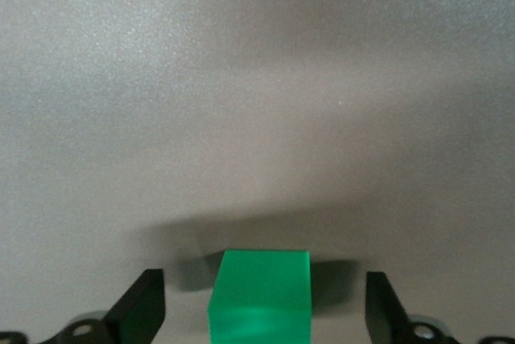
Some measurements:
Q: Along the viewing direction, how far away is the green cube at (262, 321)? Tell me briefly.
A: Looking through the camera, the green cube at (262, 321) is about 0.123 metres away.
